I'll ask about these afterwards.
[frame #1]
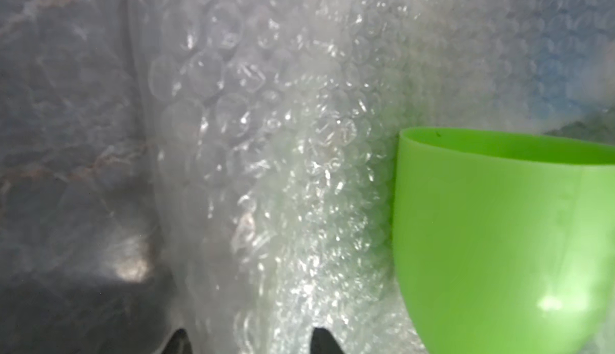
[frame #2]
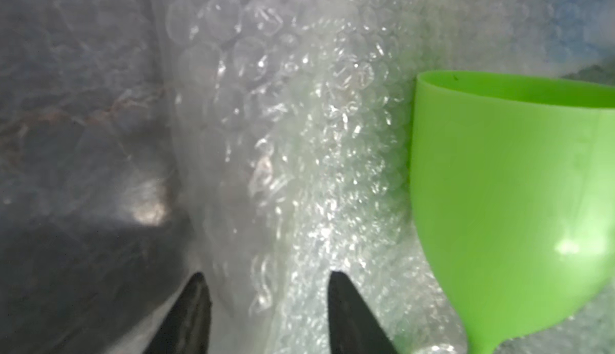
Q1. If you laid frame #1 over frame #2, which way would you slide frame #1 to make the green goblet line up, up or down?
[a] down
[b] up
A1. b

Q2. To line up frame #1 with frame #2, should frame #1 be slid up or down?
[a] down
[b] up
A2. b

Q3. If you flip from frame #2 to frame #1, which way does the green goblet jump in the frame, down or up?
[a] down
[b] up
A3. a

